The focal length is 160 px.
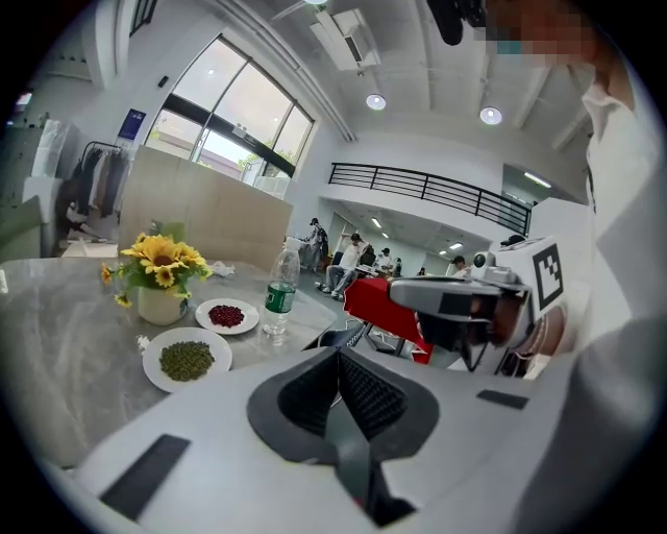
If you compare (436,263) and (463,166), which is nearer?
(463,166)

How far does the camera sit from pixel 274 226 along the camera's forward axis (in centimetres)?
107.0

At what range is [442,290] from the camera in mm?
128

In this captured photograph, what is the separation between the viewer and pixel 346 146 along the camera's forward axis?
4.47m

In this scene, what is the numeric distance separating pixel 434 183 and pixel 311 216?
3.63 metres

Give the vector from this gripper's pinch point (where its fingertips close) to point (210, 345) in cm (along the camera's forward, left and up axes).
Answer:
(12.1, 24.4, -9.4)

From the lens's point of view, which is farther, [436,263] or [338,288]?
[436,263]

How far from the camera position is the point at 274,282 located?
0.33 m

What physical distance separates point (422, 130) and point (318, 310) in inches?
212.96

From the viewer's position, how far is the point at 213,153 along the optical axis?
2288 millimetres

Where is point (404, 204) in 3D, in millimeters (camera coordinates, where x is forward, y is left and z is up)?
(3826, -1831, 1666)

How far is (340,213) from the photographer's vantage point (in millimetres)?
5504

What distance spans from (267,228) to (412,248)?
5326 millimetres

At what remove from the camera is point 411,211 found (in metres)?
3.76

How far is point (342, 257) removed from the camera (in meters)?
3.31

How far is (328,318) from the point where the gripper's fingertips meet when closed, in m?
0.44

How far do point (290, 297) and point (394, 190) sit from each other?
455.2cm

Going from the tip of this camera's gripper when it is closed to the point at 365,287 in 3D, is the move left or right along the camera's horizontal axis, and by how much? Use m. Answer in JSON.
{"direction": "right", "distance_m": 0.233}

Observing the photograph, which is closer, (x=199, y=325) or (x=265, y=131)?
(x=199, y=325)

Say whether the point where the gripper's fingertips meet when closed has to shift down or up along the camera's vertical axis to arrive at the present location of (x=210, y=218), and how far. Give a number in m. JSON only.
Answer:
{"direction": "up", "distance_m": 0.303}

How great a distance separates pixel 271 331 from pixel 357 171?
5147 mm

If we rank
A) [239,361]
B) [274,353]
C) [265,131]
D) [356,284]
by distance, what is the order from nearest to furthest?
[239,361] → [274,353] → [356,284] → [265,131]

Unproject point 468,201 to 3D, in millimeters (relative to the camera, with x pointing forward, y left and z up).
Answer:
(3100, -3335, 1658)

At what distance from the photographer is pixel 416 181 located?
12.010 ft

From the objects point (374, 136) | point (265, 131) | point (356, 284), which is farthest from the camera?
point (374, 136)

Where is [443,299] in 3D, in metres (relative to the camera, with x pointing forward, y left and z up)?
(0.128, -0.099, -0.030)

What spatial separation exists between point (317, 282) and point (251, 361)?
3.23 m
